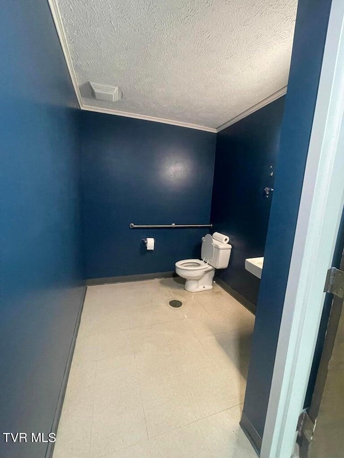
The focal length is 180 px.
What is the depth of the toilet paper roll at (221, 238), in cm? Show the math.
Edges: (212, 234), (229, 241)
True size ≈ 25.5 cm
Size in the image = √((229 − 212)² + (241 − 234)²) = 18 px
Distance = focal length × true size / size in the image = 180 × 25.5 / 18 = 255.0 cm
